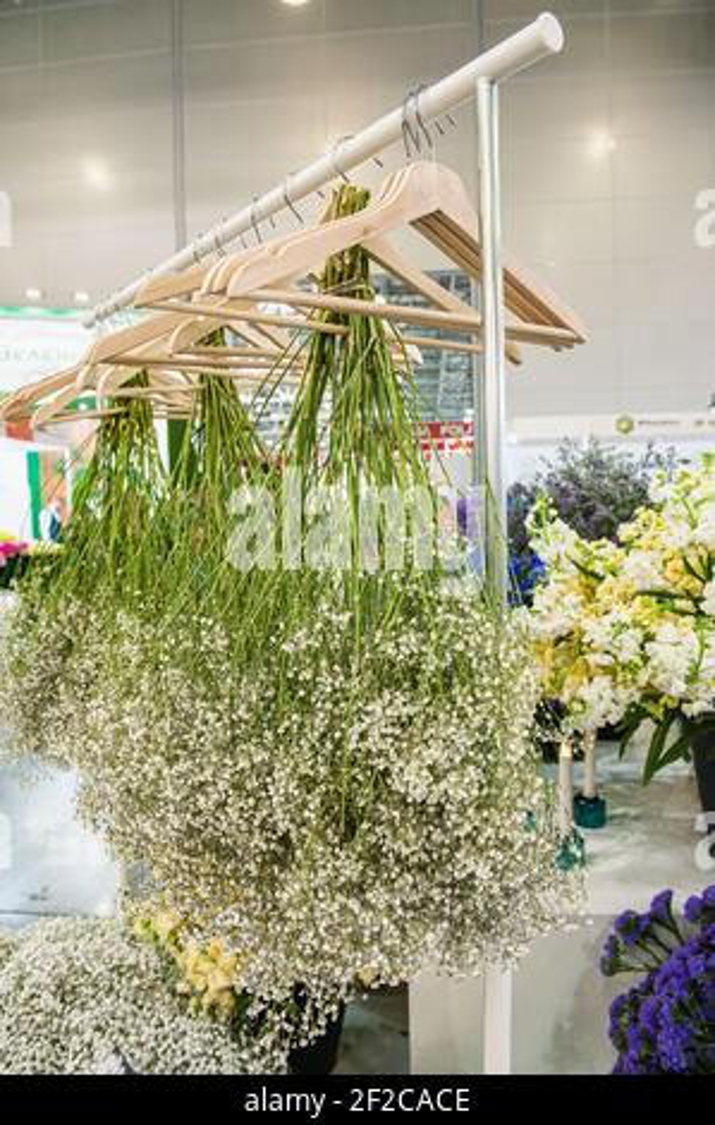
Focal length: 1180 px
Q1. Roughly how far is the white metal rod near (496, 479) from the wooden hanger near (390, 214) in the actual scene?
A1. 275mm.

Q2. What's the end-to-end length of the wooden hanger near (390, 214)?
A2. 415mm.

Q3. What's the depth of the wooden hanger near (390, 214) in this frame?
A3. 1107mm.

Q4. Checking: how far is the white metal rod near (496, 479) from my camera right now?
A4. 1176mm.

